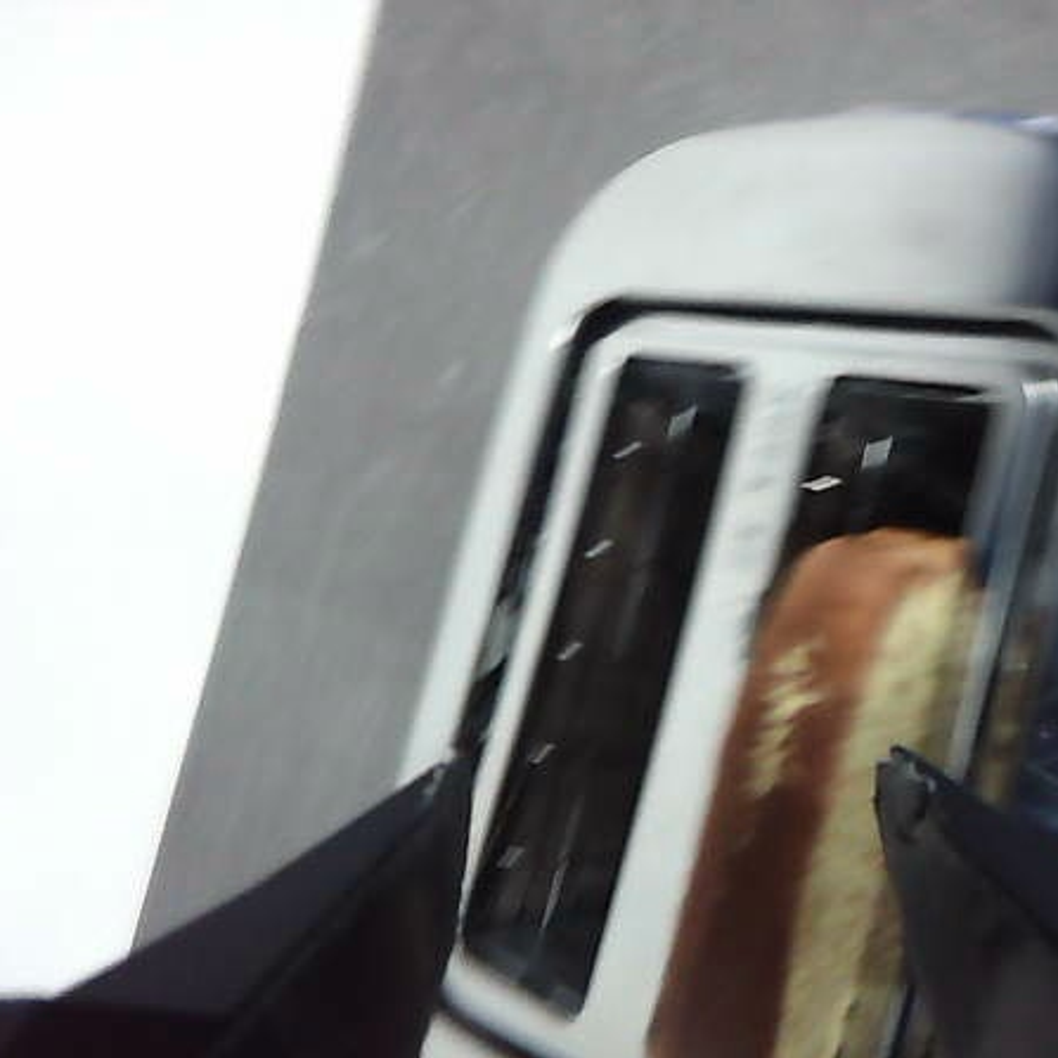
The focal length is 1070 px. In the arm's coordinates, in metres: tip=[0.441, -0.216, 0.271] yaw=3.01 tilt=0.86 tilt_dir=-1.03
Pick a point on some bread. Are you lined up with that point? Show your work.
Bread: pixel (839, 808)
Where the gripper would land if lowered straight down: (762, 794)
Gap right in the image ≈ 0.006 m
Gap up in the image ≈ -0.002 m
Image right, in the arm's axes = (cos(yaw), sin(yaw)) = (cos(3.01), sin(3.01)) = (-0.991, 0.131)
Image up, in the arm's axes = (-sin(yaw), cos(yaw)) = (-0.131, -0.991)
Move = gap right × image right + gap up × image up = 0.006 × (-0.991, 0.131) + (-0.002) × (-0.131, -0.991) = (-0.006, 0.003) m
Goal = tip + move = (0.441, -0.216) + (-0.006, 0.003) = (0.435, -0.213) m
Distance to move = √((-0.006)² + 0.003²) = 0.007 m
Lined up (within 0.02 m)? 0.007 < 0.02, so yes
